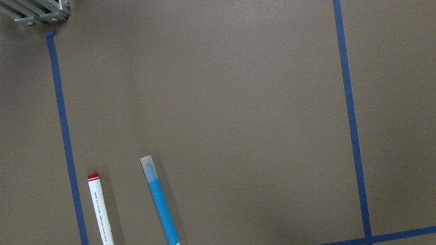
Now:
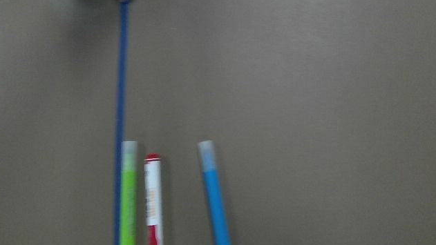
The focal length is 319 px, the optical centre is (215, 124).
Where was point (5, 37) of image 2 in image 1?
out of view
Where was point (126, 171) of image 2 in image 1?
[85, 186]
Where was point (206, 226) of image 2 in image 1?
[158, 224]
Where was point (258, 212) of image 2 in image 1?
[200, 209]
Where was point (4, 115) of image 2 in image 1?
out of view
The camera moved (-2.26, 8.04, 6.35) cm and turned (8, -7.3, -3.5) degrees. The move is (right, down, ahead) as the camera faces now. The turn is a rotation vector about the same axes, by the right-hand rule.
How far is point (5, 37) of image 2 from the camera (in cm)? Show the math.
In image 1: out of view, so can't triangulate
Estimated depth: about 39.6 cm
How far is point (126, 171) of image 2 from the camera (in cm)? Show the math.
In image 1: (85, 186)
Lens distortion: small
Corrected for the turn = (85, 186) rotated by (-8, 7.3, 3.5) degrees = (122, 223)
Shift in y = 223 - 171 = 52 px
Pixels from centre = 223 - 124 = 99 px
Depth = (focal length * move down - pixels from centre * move ahead) / shift = (319 * 8.04 - 99 * 6.35) / 52 = (2564.76 - 628.65) / 52 = 1936.11 / 52 = 37.2 cm
